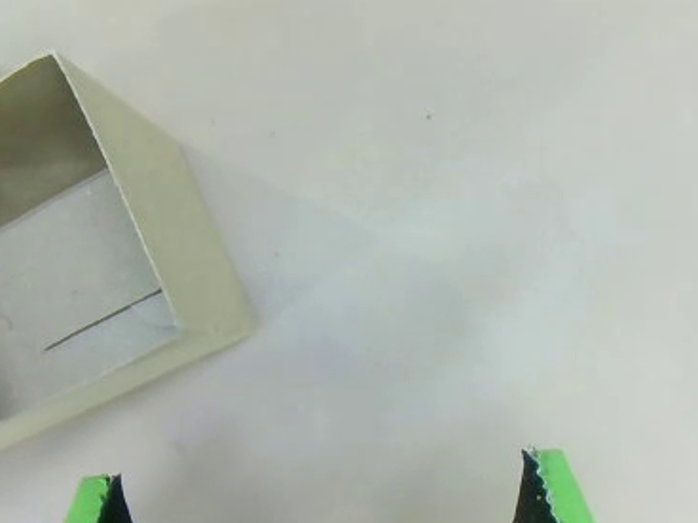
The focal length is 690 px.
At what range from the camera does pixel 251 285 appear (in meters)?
0.25

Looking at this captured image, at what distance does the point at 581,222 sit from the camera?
0.787ft

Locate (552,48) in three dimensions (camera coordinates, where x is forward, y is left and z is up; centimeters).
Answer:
(24.9, -7.9, 8.2)

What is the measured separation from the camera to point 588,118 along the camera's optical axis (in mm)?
245

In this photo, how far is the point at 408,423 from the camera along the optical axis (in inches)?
9.28

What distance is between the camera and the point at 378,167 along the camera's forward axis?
0.25 meters

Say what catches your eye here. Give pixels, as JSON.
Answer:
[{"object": "small brown cardboard carrier", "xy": [164, 234]}]

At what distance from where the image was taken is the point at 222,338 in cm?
21.1

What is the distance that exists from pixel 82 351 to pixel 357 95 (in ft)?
0.47

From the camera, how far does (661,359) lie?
0.758 ft

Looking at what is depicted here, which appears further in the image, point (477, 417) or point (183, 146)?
point (183, 146)

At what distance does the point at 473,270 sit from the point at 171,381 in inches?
4.60

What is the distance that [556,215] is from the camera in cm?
24.1

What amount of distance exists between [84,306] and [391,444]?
5.01 inches

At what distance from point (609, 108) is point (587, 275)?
2.55 inches

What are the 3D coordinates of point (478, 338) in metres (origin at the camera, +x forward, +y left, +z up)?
(0.238, -0.046, -0.027)
